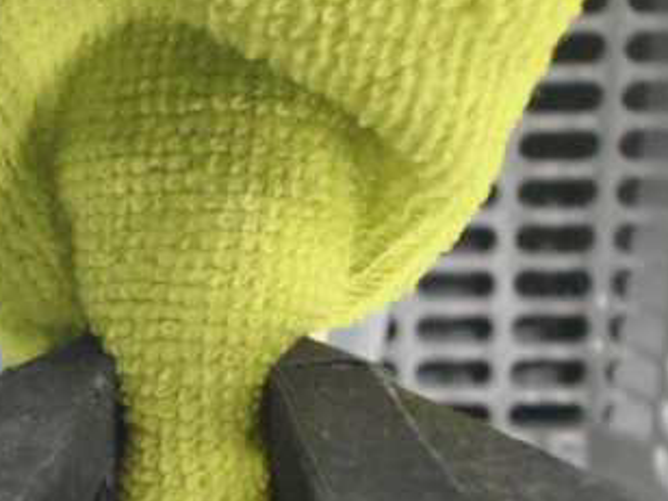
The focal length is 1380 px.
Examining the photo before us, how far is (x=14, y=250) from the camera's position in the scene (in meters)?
0.150

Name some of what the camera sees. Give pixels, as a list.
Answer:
- yellow cloth (204, 42)

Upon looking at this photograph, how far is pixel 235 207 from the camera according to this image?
0.448 feet

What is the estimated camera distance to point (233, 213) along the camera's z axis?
0.137 metres

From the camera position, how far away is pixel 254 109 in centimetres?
13.6

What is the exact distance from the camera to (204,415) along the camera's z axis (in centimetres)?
14.0

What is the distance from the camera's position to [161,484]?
142 millimetres

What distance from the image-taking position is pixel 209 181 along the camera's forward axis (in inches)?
5.36

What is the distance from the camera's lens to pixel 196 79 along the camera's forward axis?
0.446 ft
